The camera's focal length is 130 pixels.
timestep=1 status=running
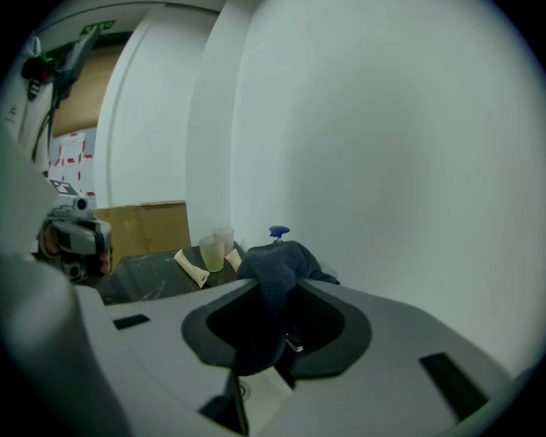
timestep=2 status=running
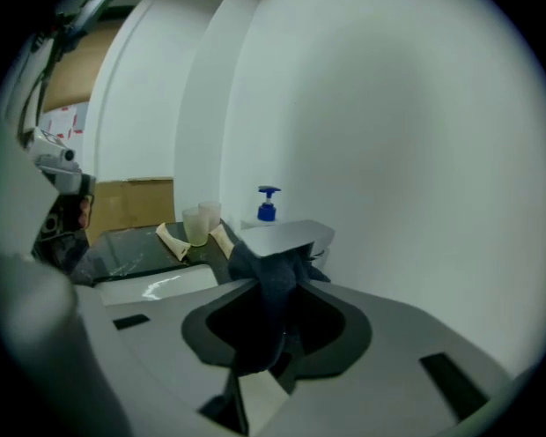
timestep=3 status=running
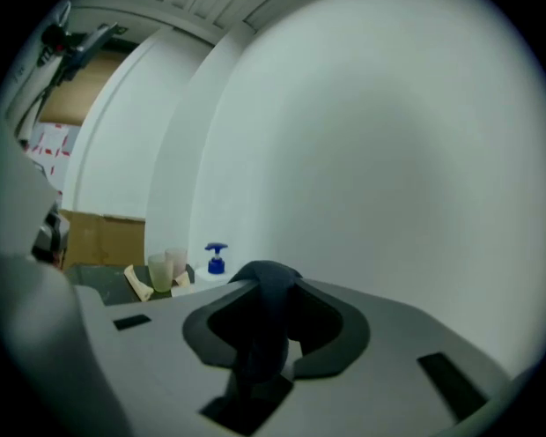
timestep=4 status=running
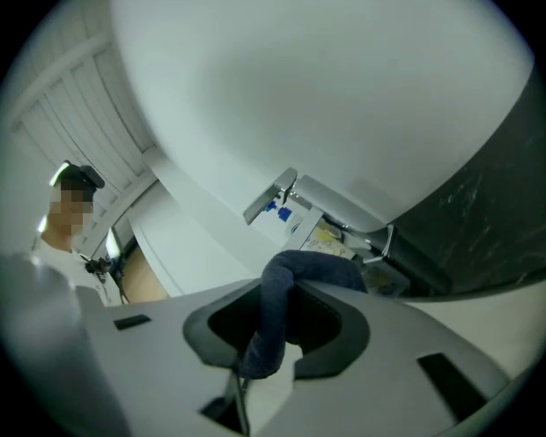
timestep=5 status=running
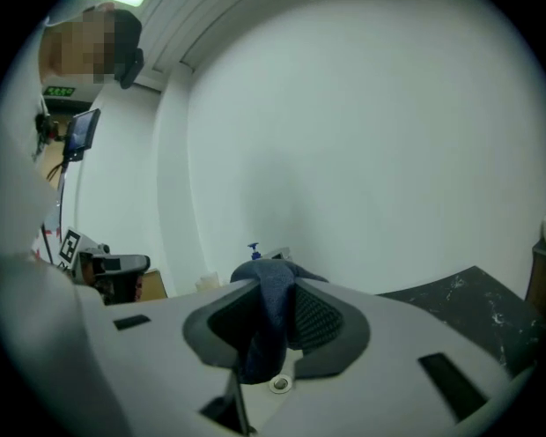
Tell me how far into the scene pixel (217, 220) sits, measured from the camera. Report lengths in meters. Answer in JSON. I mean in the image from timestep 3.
{"value_m": 0.368}
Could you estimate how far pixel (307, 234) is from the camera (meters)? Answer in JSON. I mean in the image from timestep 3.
{"value_m": 0.176}
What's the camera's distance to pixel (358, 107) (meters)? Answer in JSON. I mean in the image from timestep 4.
{"value_m": 0.105}
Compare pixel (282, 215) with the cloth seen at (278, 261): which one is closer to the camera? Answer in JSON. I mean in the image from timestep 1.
{"value": "cloth seen at (278, 261)"}
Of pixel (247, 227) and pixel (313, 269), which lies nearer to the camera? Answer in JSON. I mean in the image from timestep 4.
{"value": "pixel (313, 269)"}
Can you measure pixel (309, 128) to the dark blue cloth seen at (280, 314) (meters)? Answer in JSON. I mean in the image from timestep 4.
{"value_m": 0.220}
